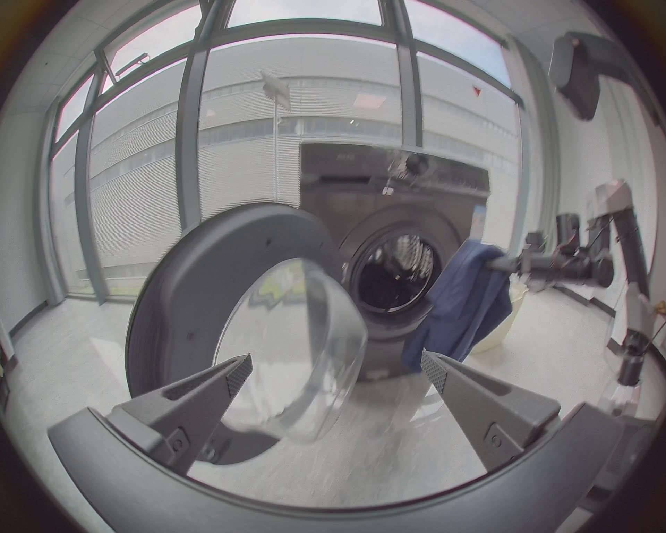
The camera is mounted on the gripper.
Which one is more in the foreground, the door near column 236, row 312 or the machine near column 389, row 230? The door.
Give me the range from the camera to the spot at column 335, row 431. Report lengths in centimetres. 47.7 centimetres.
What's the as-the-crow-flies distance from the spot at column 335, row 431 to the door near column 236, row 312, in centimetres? 60.5 centimetres.
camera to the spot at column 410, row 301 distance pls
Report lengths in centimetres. 63.7 centimetres.
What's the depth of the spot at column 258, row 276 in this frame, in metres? 0.203 metres.
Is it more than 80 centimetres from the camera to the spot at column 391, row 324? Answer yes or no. No.
